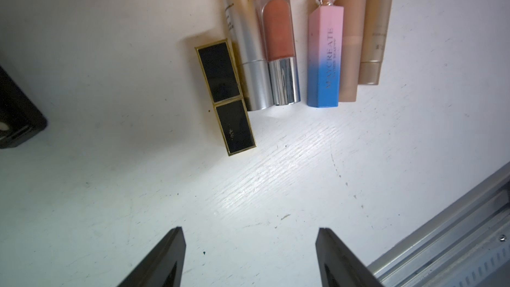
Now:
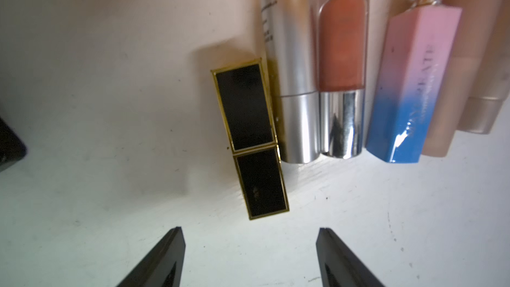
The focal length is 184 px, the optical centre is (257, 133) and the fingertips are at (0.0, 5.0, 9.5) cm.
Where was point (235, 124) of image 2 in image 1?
[213, 83]
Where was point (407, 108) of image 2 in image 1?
[323, 69]
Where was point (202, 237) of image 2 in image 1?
[193, 187]
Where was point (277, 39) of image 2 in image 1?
[236, 27]
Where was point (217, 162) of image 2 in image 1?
[201, 122]
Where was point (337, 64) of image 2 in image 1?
[276, 42]
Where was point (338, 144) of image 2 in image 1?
[284, 95]
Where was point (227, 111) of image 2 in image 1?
[207, 75]
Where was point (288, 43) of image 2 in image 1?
[244, 29]
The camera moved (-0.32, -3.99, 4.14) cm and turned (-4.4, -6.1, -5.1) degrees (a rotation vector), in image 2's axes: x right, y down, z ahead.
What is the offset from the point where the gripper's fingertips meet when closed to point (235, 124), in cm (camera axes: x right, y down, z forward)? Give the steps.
Match in image 1: (213, 83)
Lens distortion: small
Corrected for the turn = (213, 83) rotated by (4.4, 6.1, 5.1) degrees = (238, 66)
Parallax in y = 66 - 124 = -58 px
Pixels from centre = 66 - 133 = -67 px
Depth = (focal length * move down - pixels from centre * move ahead) / parallax = (184 * (-3.99) - (-67) * 4.14) / (-58) = (-734.16 - (-277.38)) / (-58) = -456.78 / (-58) = 7.9 cm
Right of the camera = (x - centre x) * depth / focal length = (235 - 257) * 7.9 / 184 = -0.9 cm
Down from the camera = (y - centre y) * depth / focal length = (124 - 133) * 7.9 / 184 = -0.4 cm
Offset = (right, down, depth) - fingertips = (-0.9, -0.4, 7.9) - (0.0, 5.0, 9.5) = (-0.9, -5.4, -1.6) cm
Between the fingers? no
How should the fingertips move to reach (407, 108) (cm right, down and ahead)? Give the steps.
Match in image 1: (323, 69)
Lens distortion: small
Corrected for the turn = (323, 69) rotated by (4.4, 6.1, 5.1) degrees = (355, 57)
Parallax in x = 355 - 407 = -52 px
Pixels from centre = 355 - 257 = 98 px
Depth = (focal length * move right - pixels from centre * move ahead) / parallax = (184 * (-0.32) - 98 * 4.14) / (-52) = (-58.88 - 405.72) / (-52) = -464.6 / (-52) = 8.9 cm
Right of the camera = (x - centre x) * depth / focal length = (407 - 257) * 8.9 / 184 = 7.3 cm
Down from the camera = (y - centre y) * depth / focal length = (108 - 133) * 8.9 / 184 = -1.2 cm
Offset = (right, down, depth) - fingertips = (7.3, -1.2, 8.9) - (0.0, 5.0, 9.5) = (7.3, -6.2, -0.6) cm
Between the fingers? no
